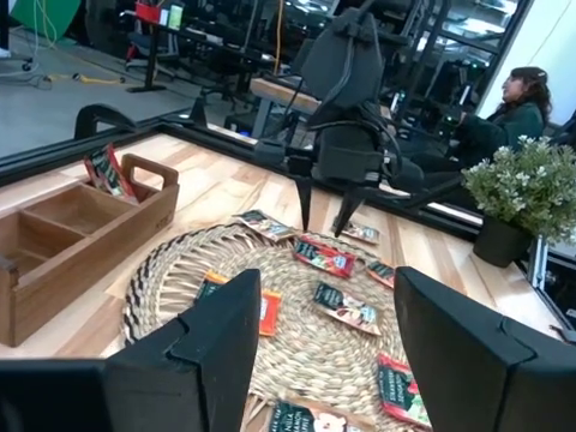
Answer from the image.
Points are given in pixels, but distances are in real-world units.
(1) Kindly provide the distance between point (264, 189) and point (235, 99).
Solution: ~330.2 centimetres
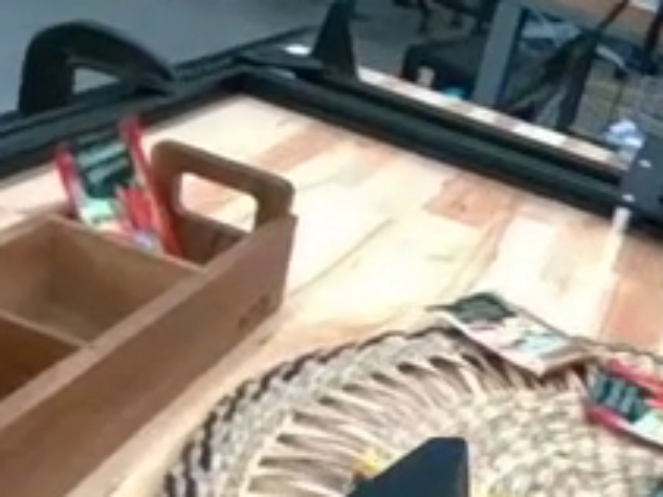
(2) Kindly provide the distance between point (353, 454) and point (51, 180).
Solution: ~26.2 centimetres
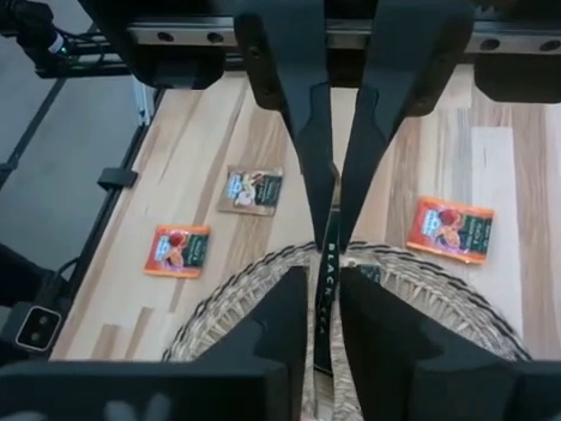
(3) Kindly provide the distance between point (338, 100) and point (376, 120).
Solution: ~43.6 centimetres
